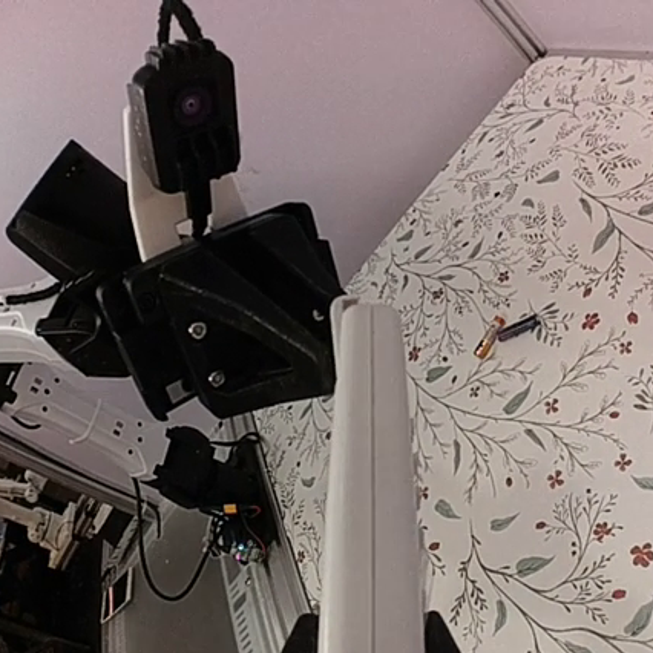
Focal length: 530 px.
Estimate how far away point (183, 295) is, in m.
0.17
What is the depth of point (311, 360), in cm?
15.7
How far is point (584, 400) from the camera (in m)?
0.38
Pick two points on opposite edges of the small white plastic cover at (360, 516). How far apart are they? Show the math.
True size ≈ 1.5 cm
Edges: (327, 516), (416, 516)
Size in the image = 416 - 327 = 89 px
